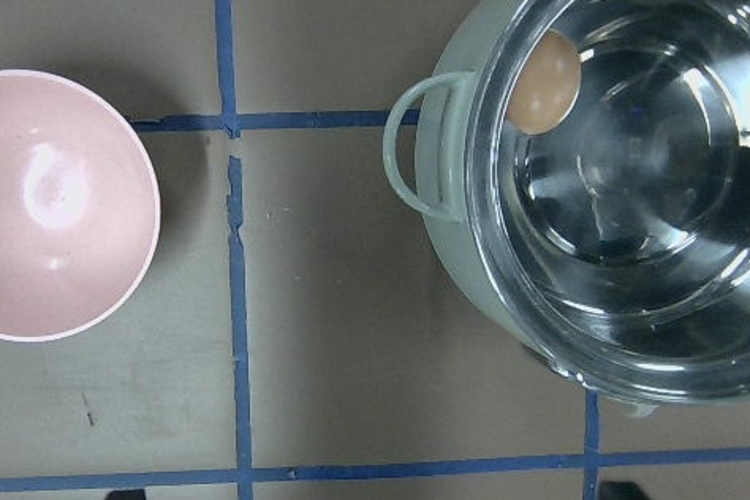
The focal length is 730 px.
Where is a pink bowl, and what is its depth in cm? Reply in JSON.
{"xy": [22, 200], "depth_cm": 46.0}
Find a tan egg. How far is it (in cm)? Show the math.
Pixel: (546, 89)
Edges: (524, 132), (570, 41)
Span in the image = √((570 - 524)² + (132 - 41)²) = 102 px
Physical span ≈ 5.3 cm
Depth = focal length · physical span / span in the image = 730 · 5.3 / 102 = 37.9 cm
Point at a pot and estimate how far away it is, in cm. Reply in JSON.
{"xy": [633, 238], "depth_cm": 44.6}
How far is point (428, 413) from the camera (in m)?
0.499
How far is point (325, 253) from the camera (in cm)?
48.1
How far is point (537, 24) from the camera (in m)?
0.336
